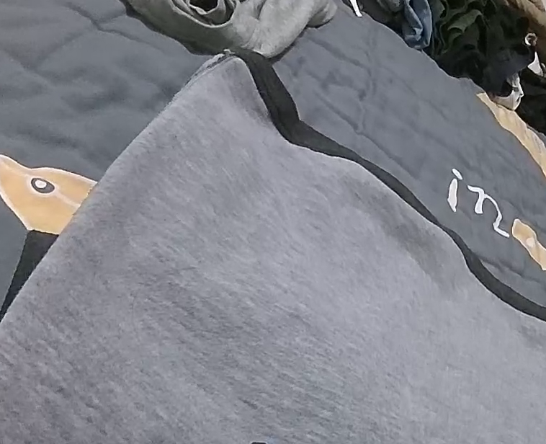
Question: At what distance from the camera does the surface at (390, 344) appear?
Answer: Approximately 8.9 inches

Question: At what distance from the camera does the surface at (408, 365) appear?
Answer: Approximately 8.8 inches

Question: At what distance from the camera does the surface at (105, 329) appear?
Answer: Approximately 5.8 inches

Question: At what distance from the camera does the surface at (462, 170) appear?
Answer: Approximately 18.6 inches

